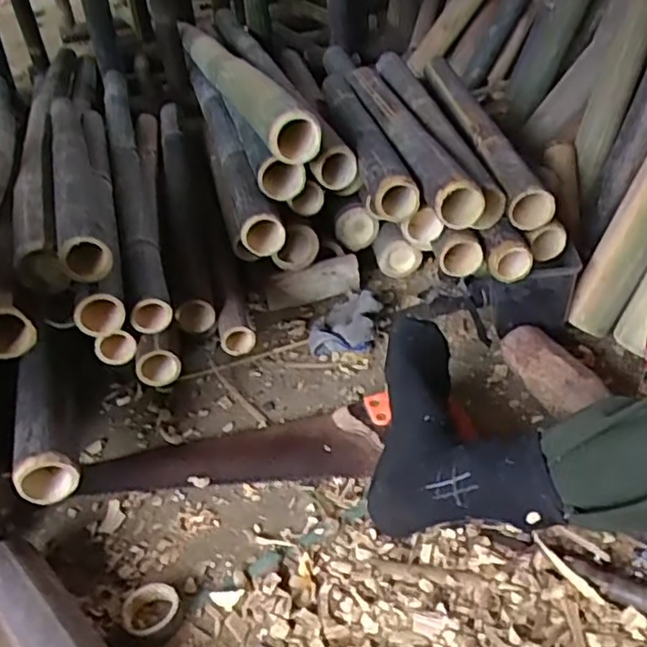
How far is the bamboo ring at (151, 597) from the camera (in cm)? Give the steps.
Endpoints: (121, 609), (178, 609)
True size ≈ 5.5 cm
Size in the image = 178 − 121 = 57 px
Focal length ≈ 650 px
Distance = focal length × true size / size in the image = 650 × 5.5 / 57 = 62.7 cm
